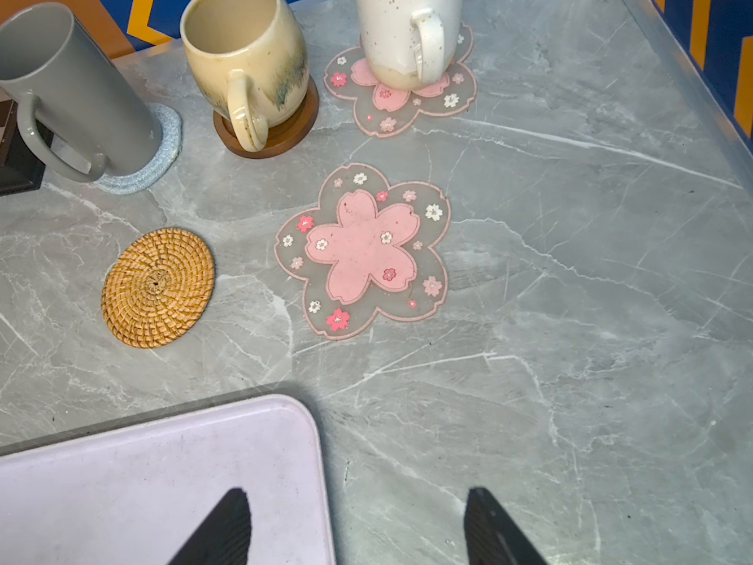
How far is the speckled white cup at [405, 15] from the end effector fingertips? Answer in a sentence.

I estimate 32.2cm.

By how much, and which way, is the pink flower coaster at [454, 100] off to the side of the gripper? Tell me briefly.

Best guess: 8.9cm right.

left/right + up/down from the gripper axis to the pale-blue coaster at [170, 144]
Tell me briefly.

19.8cm left and 4.0cm up in the gripper frame.

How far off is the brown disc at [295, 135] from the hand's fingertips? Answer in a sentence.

The gap is 33.8cm.

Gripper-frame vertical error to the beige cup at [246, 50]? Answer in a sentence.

The beige cup at [246, 50] is 11.2cm up.

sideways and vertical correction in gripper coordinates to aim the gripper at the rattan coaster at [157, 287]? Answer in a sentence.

It's 18.2cm left and 6.1cm down in the gripper's frame.

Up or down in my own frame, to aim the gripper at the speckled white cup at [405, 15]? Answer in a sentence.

Go up.

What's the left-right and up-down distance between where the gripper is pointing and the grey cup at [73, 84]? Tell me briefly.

Approximately 23.1cm left and 9.1cm up.

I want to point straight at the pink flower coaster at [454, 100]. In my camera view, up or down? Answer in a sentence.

The answer is up.

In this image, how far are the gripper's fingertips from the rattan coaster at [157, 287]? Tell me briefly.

About 31.1cm straight-line.

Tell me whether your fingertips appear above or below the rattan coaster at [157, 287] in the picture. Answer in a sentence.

The fingertips appear below the rattan coaster at [157, 287] in the picture.

